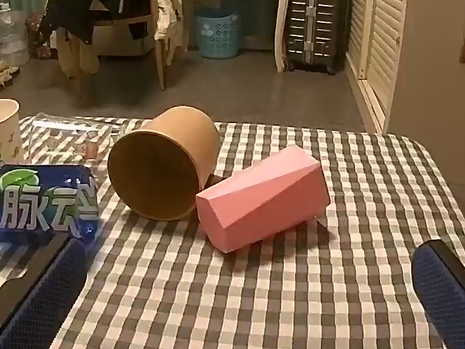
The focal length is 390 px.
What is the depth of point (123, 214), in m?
0.337
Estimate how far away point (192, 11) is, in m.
2.519
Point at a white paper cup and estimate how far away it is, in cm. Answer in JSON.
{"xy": [2, 148], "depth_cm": 34.2}
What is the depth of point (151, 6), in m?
1.763
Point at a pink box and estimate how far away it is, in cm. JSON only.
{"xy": [284, 191], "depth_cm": 29.4}
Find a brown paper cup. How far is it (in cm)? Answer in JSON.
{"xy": [161, 165], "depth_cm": 37.4}
